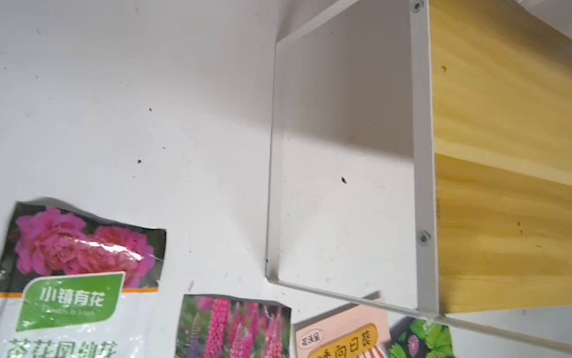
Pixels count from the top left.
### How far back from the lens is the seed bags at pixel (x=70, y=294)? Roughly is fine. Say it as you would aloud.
Twenty-four centimetres.

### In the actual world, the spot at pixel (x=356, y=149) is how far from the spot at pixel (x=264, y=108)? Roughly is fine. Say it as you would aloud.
Twelve centimetres.

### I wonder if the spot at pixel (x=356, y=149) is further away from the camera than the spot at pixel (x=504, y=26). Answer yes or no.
Yes.

